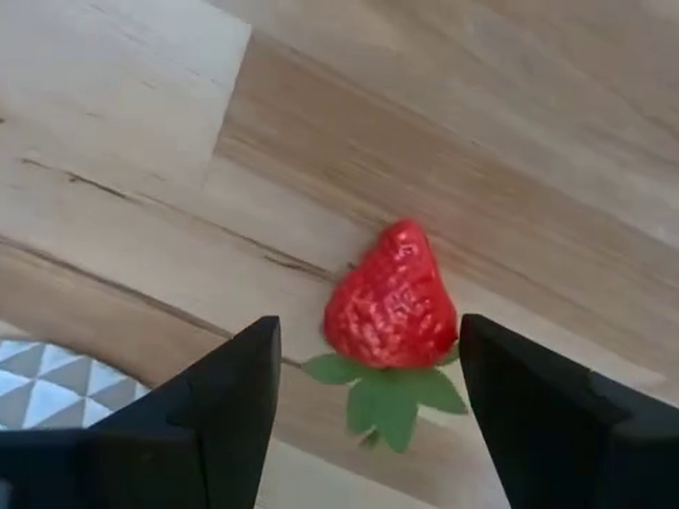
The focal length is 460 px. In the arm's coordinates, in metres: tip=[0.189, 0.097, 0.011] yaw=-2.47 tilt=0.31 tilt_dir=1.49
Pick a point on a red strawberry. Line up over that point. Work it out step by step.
Red strawberry: pixel (391, 311)
Spot straight below the gripper: (378, 327)
Gap right in the image ≈ 0.003 m
Gap up in the image ≈ 0.004 m
Image right, in the arm's axes = (cos(yaw), sin(yaw)) = (cos(-2.47), sin(-2.47)) = (-0.783, -0.622)
Image up, in the arm's axes = (-sin(yaw), cos(yaw)) = (0.622, -0.783)
Move = gap right × image right + gap up × image up = 0.003 × (-0.783, -0.622) + 0.004 × (0.622, -0.783) = (0.000, -0.005) m
Target = tip + move = (0.189, 0.097) + (0.000, -0.005) = (0.189, 0.092) m
Length of the move = √(0.000² + (-0.005)²) = 0.005 m
Lined up before the move (within 0.02 m)? 0.005 < 0.02, so yes
